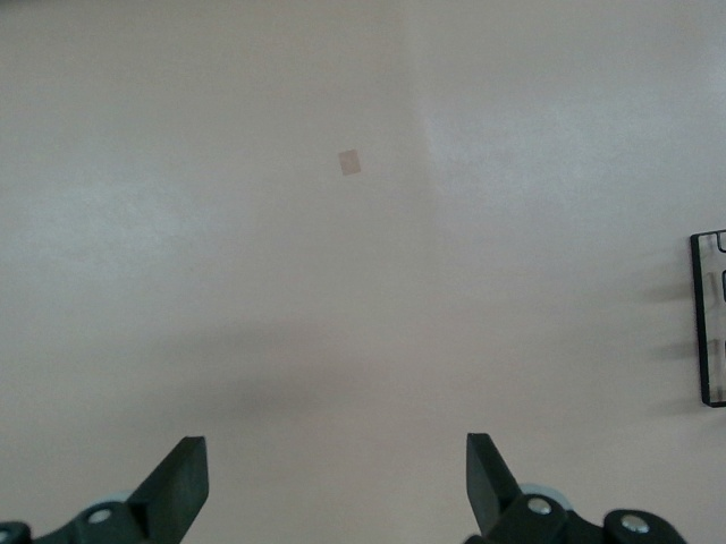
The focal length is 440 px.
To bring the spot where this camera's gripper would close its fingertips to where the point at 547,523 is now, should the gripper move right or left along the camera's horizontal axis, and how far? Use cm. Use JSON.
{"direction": "right", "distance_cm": 5.1}

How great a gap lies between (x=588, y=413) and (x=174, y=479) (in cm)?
58.7

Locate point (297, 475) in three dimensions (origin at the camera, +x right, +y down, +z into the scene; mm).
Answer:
(-95, 275, 605)

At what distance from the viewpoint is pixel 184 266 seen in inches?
22.96

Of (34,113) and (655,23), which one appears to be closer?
(655,23)

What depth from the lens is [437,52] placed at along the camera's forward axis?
0.54m

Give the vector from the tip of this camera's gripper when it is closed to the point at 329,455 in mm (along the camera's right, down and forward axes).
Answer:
(-40, 182, 436)

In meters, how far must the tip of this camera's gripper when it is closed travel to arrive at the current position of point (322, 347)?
0.43

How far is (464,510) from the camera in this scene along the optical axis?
1.967ft

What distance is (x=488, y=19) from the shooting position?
53.8cm

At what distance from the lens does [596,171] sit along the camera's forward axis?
1.804ft

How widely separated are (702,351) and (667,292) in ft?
0.30

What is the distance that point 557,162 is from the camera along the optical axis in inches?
21.69

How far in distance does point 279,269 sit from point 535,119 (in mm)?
377

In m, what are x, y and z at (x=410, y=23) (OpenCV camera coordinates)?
(0.054, -0.315, 0.542)

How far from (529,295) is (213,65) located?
1.642 feet

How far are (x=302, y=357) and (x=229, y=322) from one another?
4.25 inches

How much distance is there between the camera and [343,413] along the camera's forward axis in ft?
1.95

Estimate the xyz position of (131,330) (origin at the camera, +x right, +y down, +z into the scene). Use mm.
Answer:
(-321, 73, 595)

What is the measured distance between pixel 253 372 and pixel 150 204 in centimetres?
26.1

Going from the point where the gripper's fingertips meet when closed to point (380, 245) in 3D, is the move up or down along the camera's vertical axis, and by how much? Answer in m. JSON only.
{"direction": "up", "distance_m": 0.103}

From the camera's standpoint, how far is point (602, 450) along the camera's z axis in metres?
0.58

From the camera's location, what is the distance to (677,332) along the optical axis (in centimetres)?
56.4

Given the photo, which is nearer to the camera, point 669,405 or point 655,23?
point 655,23
